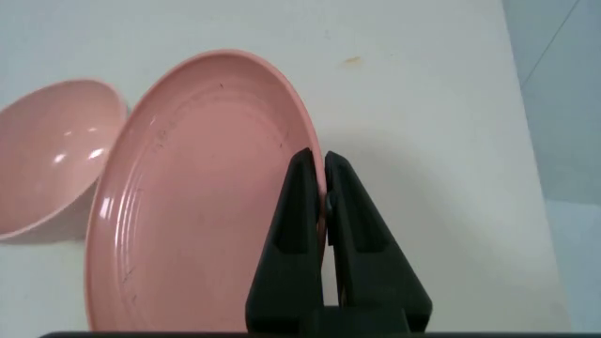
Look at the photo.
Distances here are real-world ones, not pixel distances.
Going straight from the spot at pixel (543,18) to the spot at pixel (53,292) covers 69.4 cm.
The segment joining the spot at pixel (577,77) and the spot at pixel (441,182) has a length of 53.5 cm.
From the lens, the spot at pixel (195,251) is about 16.1 cm away.
A straight line from the spot at pixel (177,47) to the spot at pixel (537,212) would be 39.9 cm long.
Seen from the camera, the spot at pixel (577,77) lies at a depth of 53.8 cm.
